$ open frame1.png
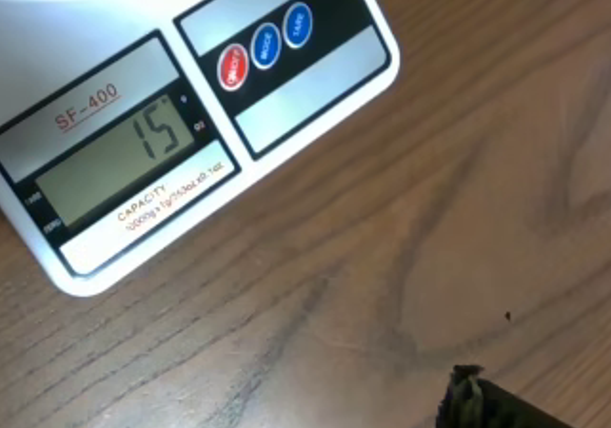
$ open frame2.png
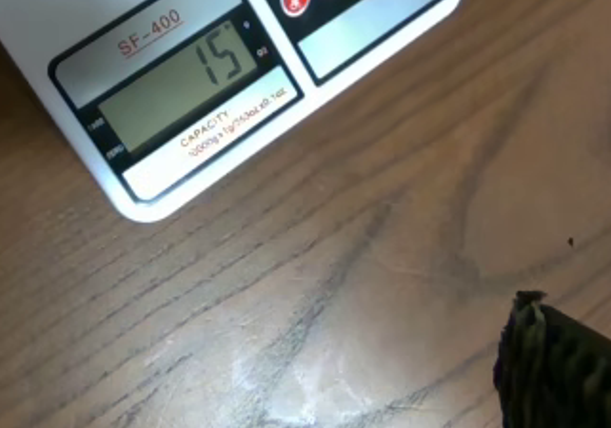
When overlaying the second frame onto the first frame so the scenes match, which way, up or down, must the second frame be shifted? Down
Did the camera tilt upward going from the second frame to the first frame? Yes
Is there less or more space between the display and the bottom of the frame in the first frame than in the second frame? Less
